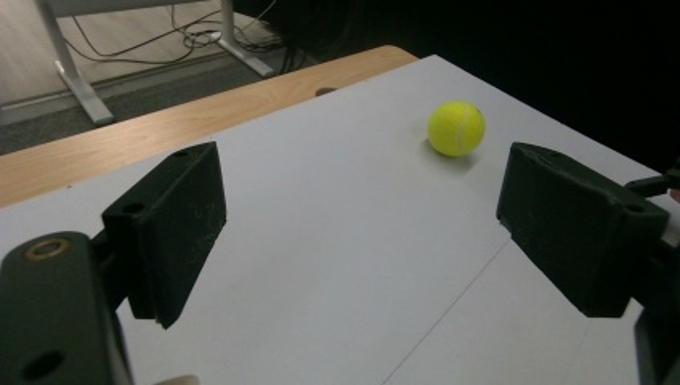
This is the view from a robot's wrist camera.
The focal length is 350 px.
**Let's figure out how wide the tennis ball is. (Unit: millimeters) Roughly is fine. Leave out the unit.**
63

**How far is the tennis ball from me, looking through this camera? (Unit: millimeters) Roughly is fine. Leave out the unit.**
393

